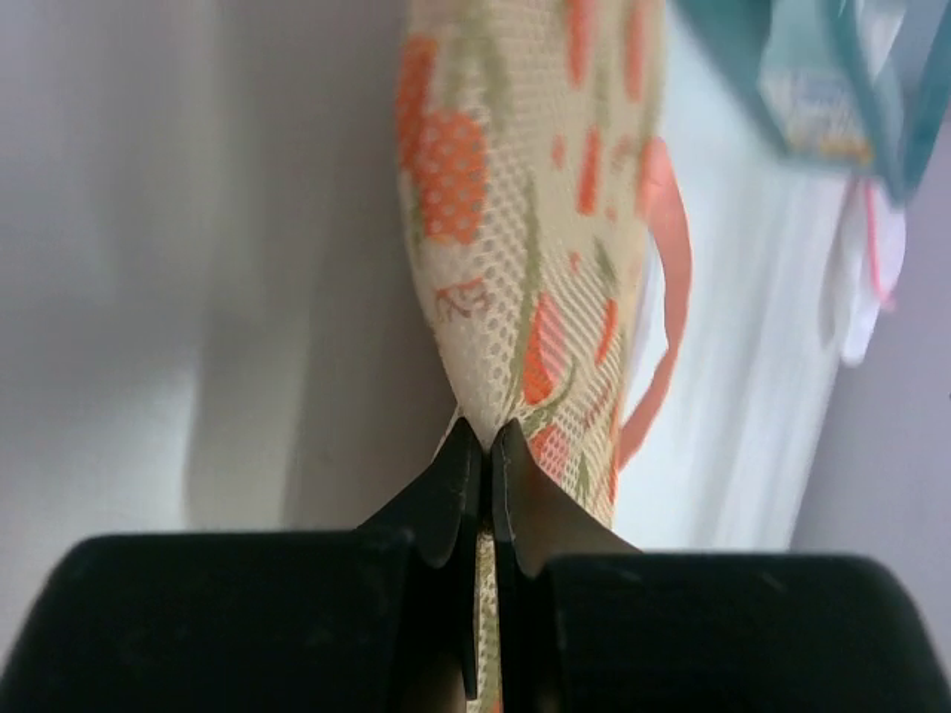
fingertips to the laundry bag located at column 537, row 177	7.3 cm
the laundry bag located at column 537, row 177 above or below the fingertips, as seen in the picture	above
